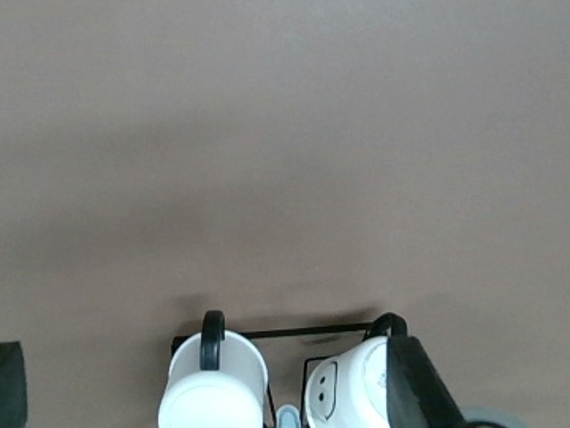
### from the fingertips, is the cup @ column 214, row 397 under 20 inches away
Yes.

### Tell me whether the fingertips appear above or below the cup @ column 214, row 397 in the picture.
Above.

